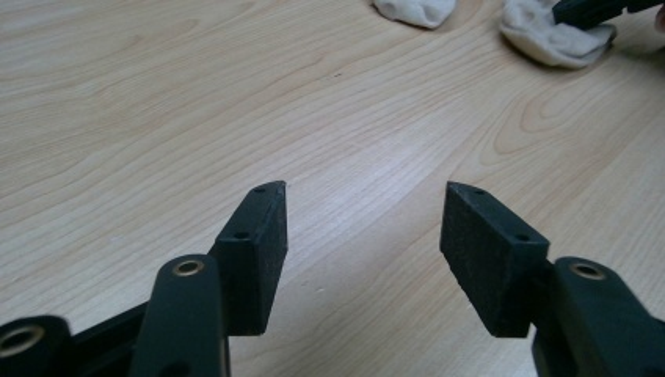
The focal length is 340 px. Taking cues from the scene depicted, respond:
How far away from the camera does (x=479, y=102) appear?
22.4cm

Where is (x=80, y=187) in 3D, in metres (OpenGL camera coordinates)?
(-0.125, 0.001, -0.168)

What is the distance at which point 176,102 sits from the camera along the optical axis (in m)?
0.21

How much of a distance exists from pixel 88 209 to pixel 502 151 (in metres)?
0.22

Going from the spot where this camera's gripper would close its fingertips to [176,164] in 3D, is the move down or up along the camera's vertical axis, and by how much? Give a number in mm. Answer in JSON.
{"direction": "up", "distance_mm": 21}

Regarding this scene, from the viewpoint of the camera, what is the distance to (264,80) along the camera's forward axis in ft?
0.73

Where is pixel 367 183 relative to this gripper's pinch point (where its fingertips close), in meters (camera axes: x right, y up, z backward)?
(0.009, 0.011, -0.067)

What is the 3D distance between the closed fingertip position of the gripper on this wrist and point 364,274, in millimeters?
49

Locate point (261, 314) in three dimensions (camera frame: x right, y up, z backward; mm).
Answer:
(-16, -29, -77)

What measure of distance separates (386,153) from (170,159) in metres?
0.12

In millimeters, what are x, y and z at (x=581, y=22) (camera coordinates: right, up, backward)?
(185, 123, -251)

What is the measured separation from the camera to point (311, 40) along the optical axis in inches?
9.98

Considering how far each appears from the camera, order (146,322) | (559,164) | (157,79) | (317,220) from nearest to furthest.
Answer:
(146,322) < (317,220) < (559,164) < (157,79)

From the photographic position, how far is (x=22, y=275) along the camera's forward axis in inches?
5.59

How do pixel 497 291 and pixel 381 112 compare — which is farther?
pixel 381 112

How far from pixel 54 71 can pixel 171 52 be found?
72 mm

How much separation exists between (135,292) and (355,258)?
0.309 ft

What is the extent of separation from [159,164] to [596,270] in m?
0.18

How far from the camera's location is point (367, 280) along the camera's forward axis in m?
0.15

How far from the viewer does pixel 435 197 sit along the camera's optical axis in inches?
7.01

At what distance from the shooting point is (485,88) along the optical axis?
0.766 feet

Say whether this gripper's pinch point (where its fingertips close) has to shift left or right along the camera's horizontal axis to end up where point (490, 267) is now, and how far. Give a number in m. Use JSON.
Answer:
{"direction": "right", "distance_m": 0.026}

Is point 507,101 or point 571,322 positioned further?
point 507,101

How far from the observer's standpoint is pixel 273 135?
19.6 centimetres

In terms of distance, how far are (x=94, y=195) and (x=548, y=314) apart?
18.9 centimetres

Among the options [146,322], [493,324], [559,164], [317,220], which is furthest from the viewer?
[559,164]

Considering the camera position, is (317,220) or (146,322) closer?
(146,322)
